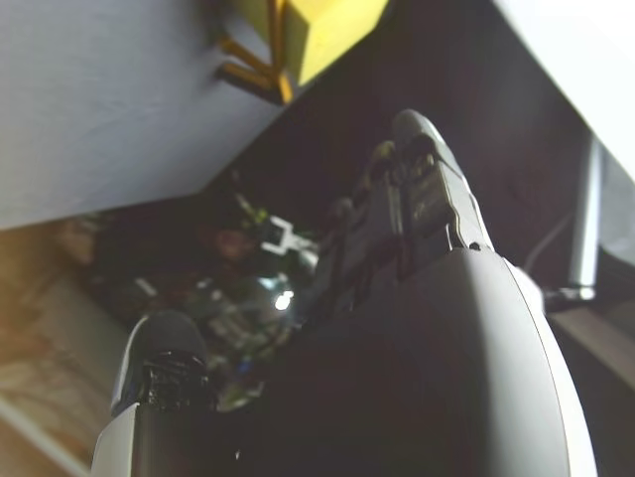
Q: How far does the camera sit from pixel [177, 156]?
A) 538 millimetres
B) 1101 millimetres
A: A
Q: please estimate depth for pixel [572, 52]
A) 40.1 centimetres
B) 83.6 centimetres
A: A
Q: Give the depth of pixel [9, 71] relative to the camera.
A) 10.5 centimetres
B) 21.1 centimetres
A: B
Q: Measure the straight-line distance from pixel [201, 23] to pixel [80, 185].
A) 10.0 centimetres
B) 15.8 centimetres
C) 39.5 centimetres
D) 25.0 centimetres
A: D
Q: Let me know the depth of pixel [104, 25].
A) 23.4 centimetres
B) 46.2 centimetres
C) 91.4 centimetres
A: A
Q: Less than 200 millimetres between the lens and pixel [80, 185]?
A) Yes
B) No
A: B
